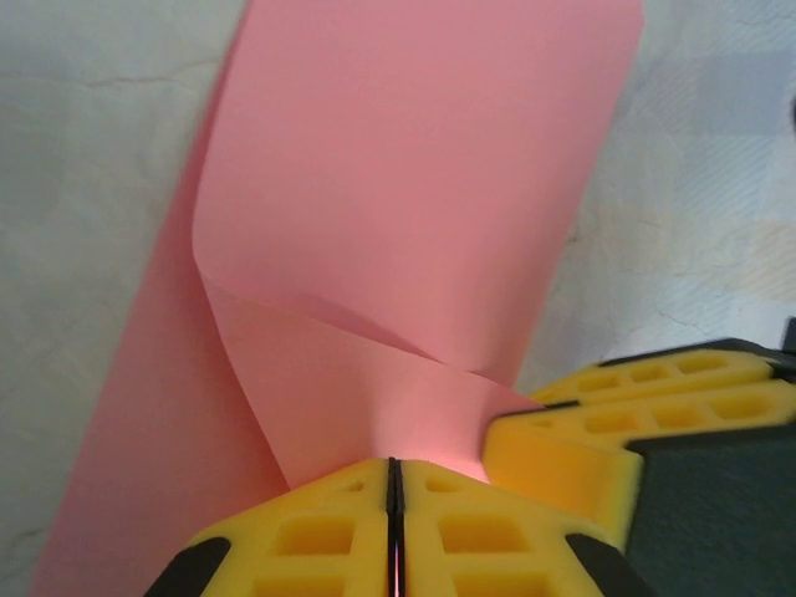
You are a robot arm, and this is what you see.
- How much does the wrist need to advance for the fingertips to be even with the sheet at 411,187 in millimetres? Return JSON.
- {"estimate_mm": 25}
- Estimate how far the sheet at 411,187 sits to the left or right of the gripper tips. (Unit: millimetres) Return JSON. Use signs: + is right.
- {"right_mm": 3}
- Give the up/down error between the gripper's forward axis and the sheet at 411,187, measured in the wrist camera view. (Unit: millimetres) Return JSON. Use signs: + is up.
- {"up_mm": 51}
